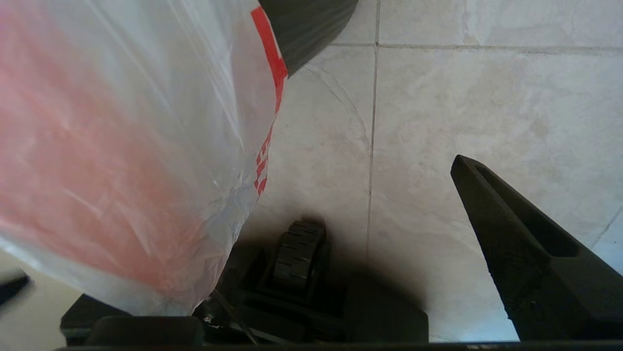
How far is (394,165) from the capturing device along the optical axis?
48.2 cm

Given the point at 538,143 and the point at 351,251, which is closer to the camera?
the point at 538,143

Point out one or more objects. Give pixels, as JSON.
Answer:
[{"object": "bag", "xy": [121, 146]}, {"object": "bin", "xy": [307, 29]}]

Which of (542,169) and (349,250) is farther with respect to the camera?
(349,250)

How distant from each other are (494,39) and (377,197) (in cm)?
27.4

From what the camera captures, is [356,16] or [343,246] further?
[343,246]

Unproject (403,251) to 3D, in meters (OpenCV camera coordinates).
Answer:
(0.160, 0.135, 0.547)

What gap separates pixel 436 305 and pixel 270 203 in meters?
0.369

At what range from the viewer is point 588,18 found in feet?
0.963

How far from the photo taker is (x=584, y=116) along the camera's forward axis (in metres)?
0.344

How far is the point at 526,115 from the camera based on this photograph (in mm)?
366

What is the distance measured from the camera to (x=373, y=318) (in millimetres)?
528

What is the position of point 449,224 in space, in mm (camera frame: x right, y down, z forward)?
(216, 77, 489)

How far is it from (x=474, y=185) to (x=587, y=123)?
0.360m

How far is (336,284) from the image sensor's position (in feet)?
2.027

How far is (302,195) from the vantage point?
58.1 cm

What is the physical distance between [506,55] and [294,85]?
0.269m

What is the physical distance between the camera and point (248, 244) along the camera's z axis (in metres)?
0.641
